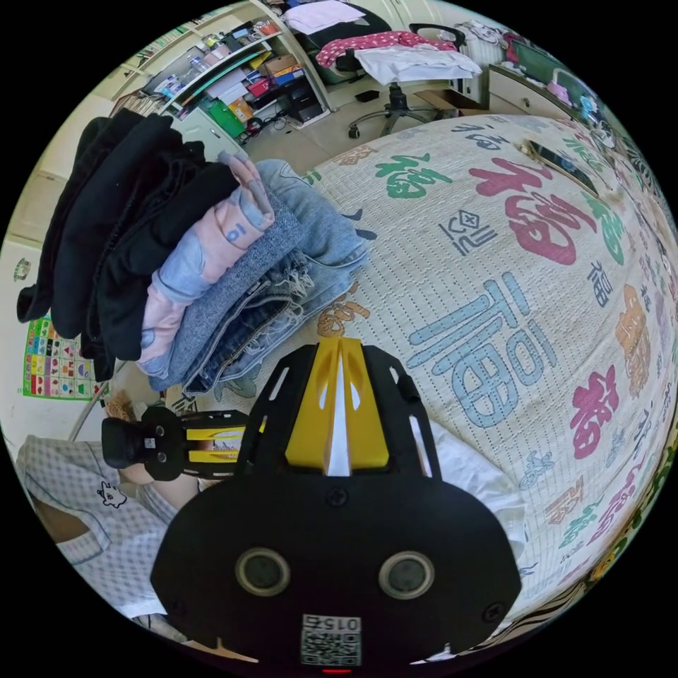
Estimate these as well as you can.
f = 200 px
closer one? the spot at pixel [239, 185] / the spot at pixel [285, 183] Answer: the spot at pixel [239, 185]
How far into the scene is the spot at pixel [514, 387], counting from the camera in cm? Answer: 14.9 cm
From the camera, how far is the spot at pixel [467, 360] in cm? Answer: 16.8 cm
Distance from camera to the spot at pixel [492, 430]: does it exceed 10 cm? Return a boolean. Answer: true
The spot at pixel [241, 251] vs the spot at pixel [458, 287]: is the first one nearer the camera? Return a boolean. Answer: true
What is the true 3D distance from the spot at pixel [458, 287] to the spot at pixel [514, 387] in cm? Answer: 11.7 cm
